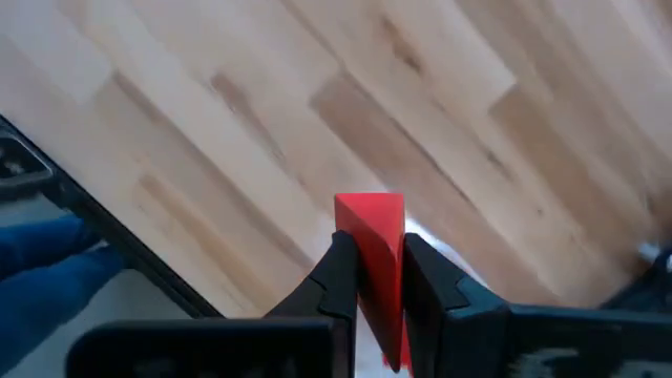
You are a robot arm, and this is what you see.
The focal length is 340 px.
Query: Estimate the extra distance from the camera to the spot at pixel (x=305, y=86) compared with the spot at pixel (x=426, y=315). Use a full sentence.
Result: Along the optical axis, the spot at pixel (x=305, y=86) is offset behind the spot at pixel (x=426, y=315) by 20.2 centimetres.
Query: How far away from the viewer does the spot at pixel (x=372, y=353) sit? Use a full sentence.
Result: The camera depth at the spot at pixel (x=372, y=353) is 30.8 centimetres.
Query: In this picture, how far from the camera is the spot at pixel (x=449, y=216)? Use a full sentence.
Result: The camera sees the spot at pixel (x=449, y=216) at a depth of 28.9 centimetres.
